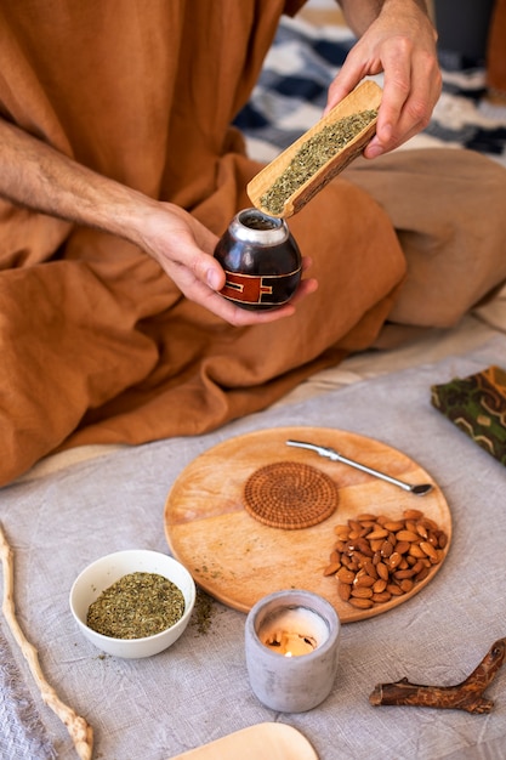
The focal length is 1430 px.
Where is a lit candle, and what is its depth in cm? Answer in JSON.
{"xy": [291, 650], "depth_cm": 127.9}
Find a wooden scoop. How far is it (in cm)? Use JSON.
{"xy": [331, 165], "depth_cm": 141.9}
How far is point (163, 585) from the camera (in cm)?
137.5
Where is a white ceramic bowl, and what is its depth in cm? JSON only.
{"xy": [111, 576], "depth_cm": 138.7}
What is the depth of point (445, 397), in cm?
166.4
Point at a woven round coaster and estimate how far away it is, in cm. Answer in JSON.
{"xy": [290, 495], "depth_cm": 151.2}
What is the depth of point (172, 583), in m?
1.379
